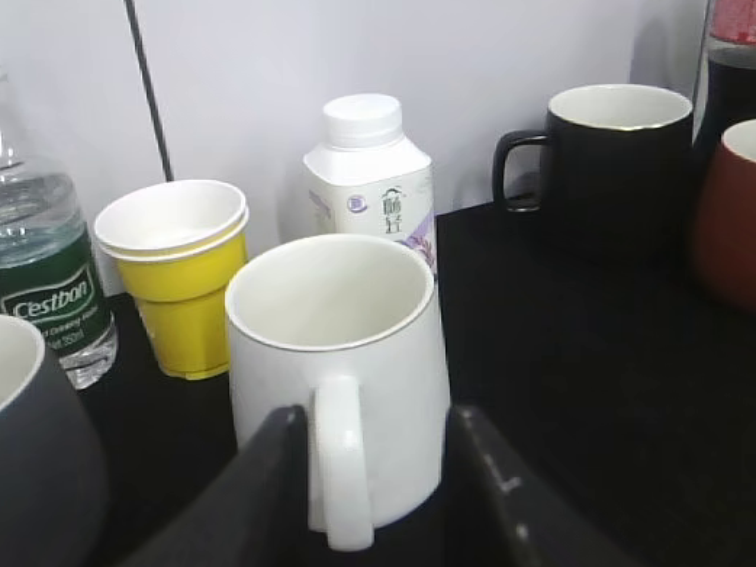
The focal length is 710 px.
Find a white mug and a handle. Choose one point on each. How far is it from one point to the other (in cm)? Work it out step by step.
White mug: pixel (334, 313), depth ≈ 30.9 cm
Handle: pixel (337, 411), depth ≈ 22.5 cm
Offset across the image ≈ 2.5 cm
Depth offset = 30.9 - 22.5 = 8.4 cm
Total distance = √(offset across the image² + depth offset²) = √(2.5² + 8.4²) = 8.8 cm
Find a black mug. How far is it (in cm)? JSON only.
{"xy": [618, 183], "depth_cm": 40.7}
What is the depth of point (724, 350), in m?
0.35
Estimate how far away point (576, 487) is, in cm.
28.3
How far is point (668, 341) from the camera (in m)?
0.36
